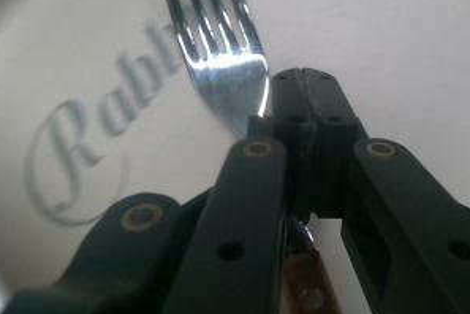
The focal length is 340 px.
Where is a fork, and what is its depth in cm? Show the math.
Location: (227, 64)
Edges: (181, 44), (252, 22)
Apparent span = sqrt((252 - 181)^2 + (44 - 22)^2) = 74 px
Real span: about 2.4 cm
Distance from the camera = focal length * real span / apparent span = 340 * 2.4 / 74 = 11.0 cm
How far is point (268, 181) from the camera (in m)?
0.069
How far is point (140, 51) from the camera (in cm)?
10.9
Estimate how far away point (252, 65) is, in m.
0.111
